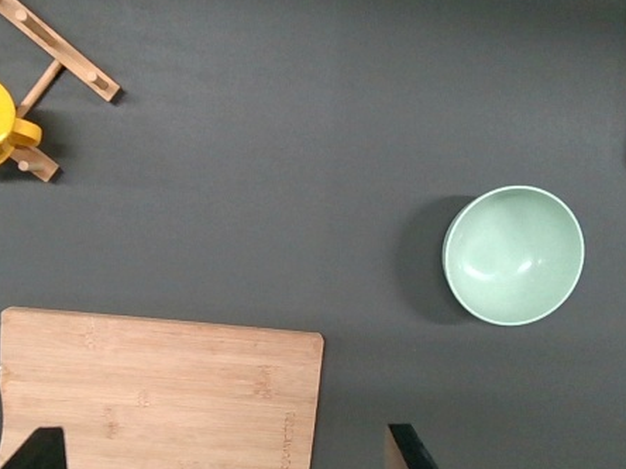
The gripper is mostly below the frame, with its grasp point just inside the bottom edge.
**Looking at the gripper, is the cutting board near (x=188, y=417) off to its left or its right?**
Left

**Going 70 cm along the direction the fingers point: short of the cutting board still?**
No

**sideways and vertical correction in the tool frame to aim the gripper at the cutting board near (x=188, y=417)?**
6.8 cm to the left; 14.5 cm down

